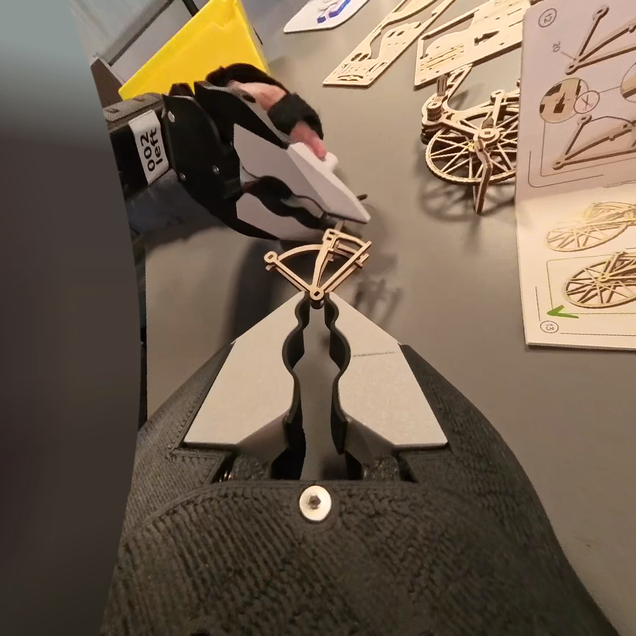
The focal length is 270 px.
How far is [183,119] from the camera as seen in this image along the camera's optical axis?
0.18 metres

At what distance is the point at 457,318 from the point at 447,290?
19mm

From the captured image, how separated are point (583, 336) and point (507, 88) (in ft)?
0.64

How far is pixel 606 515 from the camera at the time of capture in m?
0.09

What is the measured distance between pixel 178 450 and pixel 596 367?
0.15 meters

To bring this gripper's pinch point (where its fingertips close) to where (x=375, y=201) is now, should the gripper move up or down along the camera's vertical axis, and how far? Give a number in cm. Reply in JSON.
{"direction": "up", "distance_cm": 7.7}

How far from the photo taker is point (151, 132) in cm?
18.1

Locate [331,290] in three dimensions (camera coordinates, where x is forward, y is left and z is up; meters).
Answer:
(0.149, -0.008, 0.015)

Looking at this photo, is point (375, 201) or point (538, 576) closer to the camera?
point (538, 576)

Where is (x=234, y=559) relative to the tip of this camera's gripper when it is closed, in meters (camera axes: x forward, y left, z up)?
(-0.110, 0.013, -0.053)

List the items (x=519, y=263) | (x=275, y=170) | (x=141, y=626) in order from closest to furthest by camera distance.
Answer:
(x=141, y=626)
(x=519, y=263)
(x=275, y=170)

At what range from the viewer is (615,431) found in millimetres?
98

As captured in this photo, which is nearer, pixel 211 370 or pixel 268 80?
pixel 211 370

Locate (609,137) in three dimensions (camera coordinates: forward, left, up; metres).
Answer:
(0.128, -0.140, 0.087)

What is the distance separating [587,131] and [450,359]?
0.13 metres

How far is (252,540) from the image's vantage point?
0.04 metres

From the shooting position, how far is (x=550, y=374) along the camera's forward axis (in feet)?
0.37

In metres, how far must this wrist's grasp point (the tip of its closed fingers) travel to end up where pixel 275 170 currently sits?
0.09

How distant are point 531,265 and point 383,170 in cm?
13.8

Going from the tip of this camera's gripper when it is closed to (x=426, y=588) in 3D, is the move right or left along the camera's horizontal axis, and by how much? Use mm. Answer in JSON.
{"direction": "right", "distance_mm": 17}

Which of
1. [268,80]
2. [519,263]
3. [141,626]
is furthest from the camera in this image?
[268,80]

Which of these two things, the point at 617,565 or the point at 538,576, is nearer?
the point at 538,576

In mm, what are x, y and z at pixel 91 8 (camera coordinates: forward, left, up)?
(1786, 1513, 2072)

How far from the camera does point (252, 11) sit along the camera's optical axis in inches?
78.90

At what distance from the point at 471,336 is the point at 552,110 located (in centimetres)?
12.1

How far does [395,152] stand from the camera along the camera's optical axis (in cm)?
22.1

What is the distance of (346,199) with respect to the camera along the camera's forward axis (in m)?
0.17
